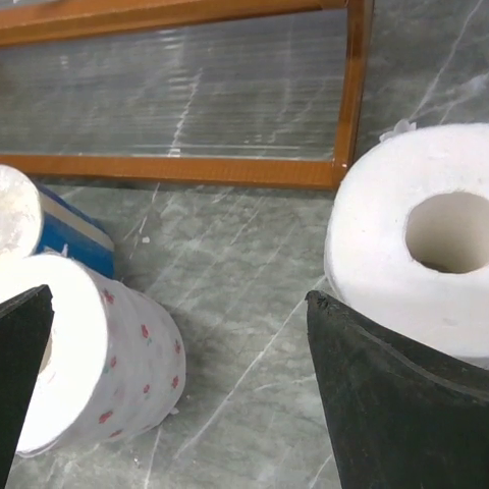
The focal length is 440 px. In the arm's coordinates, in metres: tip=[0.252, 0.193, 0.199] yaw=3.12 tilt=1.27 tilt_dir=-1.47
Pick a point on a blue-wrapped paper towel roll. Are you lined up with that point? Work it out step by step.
Blue-wrapped paper towel roll: pixel (2, 221)
Going straight down, the gripper lands at: (289, 361)
Gap right in the picture: about -0.176 m
Gap up in the picture: about 0.093 m
Picture right, in the arm's axes = (cos(yaw), sin(yaw)) = (cos(3.12), sin(3.12)) = (-1.000, 0.022)
Picture up, in the arm's axes = (-sin(yaw), cos(yaw)) = (-0.022, -1.000)
Move = gap right * picture right + gap up * picture up = -0.176 * (-1.000, 0.022) + 0.093 * (-0.022, -1.000) = (0.174, -0.097) m
Goal = tip + move = (0.252, 0.193) + (0.174, -0.097) = (0.426, 0.096) m
Length of the move = sqrt(0.174^2 + (-0.097)^2) = 0.199 m
Lined up (within 0.02 m)? 0.199 >= 0.02, so no
